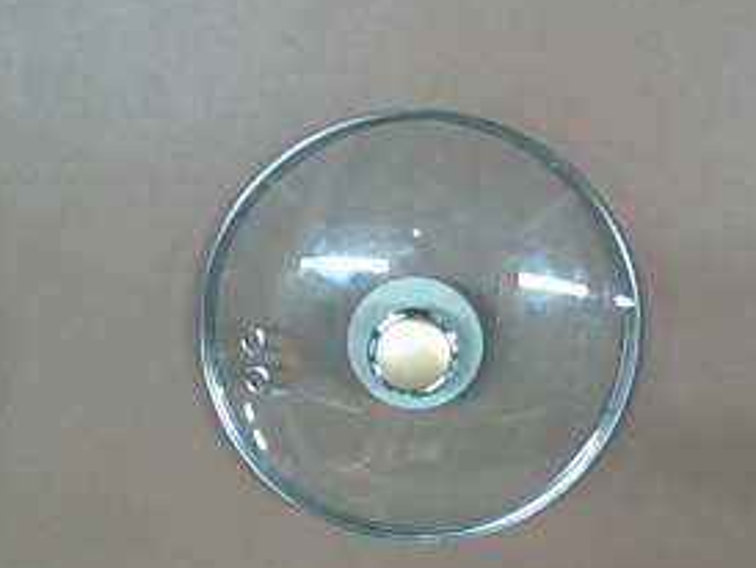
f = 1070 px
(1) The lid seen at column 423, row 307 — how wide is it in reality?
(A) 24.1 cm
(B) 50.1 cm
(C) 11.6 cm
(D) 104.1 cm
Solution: (A)
